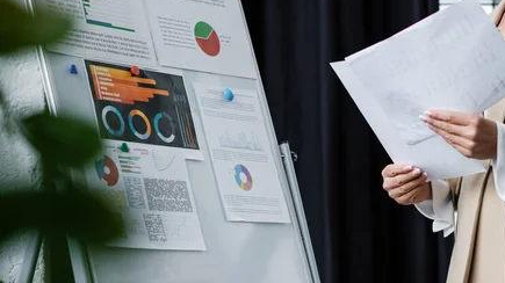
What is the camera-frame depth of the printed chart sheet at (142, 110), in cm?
305.5
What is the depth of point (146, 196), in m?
2.999
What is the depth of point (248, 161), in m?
3.205
